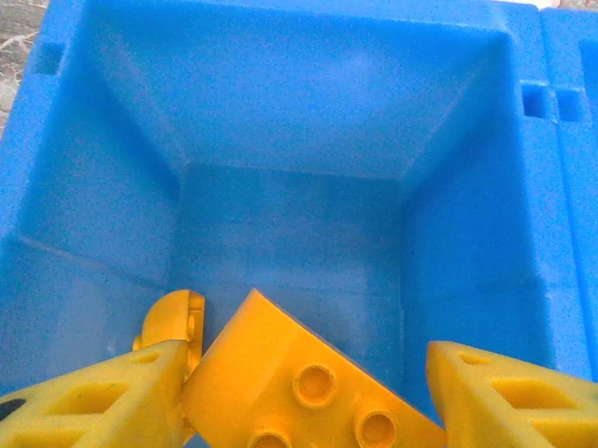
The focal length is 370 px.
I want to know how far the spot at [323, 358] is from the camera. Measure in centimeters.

roughly 7.3 centimeters

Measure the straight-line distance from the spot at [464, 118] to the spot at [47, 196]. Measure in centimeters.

roughly 14.1 centimeters

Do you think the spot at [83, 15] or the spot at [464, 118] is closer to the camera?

the spot at [83, 15]

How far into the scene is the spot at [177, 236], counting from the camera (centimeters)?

roughly 19.9 centimeters

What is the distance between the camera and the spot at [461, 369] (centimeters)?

roughly 7.3 centimeters

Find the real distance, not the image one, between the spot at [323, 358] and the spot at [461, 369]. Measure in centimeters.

roughly 2.8 centimeters

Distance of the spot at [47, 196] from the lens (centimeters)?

roughly 9.9 centimeters

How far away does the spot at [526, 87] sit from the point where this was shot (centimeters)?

roughly 10.9 centimeters

